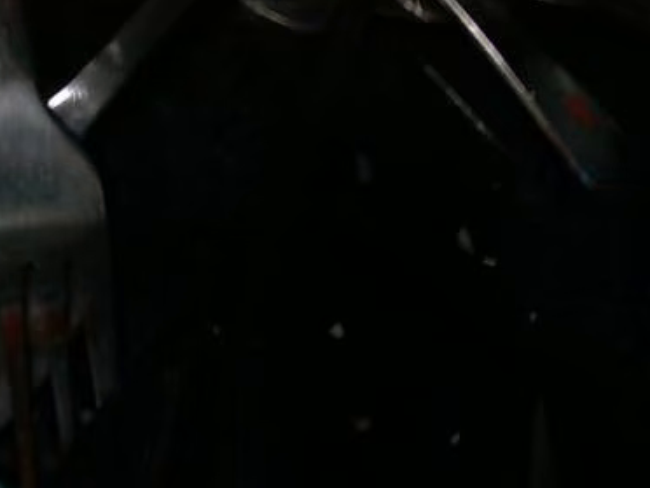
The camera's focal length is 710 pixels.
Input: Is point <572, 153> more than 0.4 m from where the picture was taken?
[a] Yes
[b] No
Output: [b] No
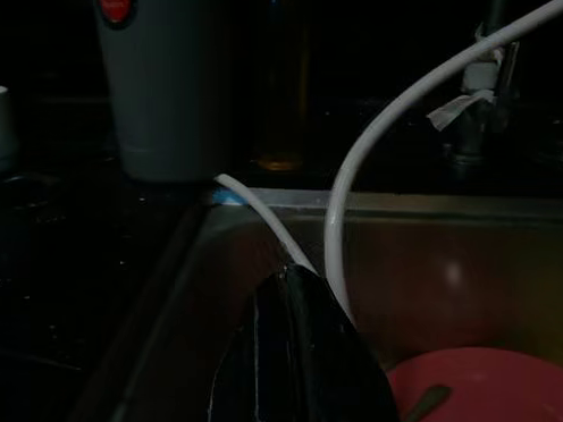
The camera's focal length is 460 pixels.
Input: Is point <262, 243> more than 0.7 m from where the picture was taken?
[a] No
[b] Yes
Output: [a] No
